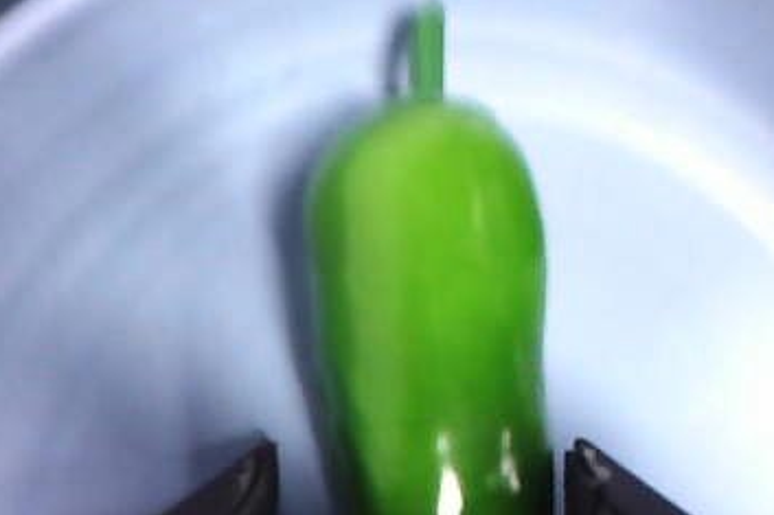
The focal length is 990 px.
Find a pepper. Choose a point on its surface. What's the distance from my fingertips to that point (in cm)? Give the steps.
Where the fingertips would meet: at (423, 476), depth ≈ 13.3 cm
Pepper: at (430, 318), depth ≈ 12.3 cm
Forward = object depth − fingertip depth = 12.3 − 13.3 = -1.0 cm
Right of the fingertips ≈ 0.1 cm
Down from the fingertips ≈ -2.1 cm
Distance = √(forward² + right² + down²) = √((-1.0)² + 0.1² + (-2.1)²) = 2.3 cm
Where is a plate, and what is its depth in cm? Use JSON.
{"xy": [759, 364], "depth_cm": 17.8}
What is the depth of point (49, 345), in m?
0.144
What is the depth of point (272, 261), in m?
0.156
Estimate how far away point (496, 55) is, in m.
0.176
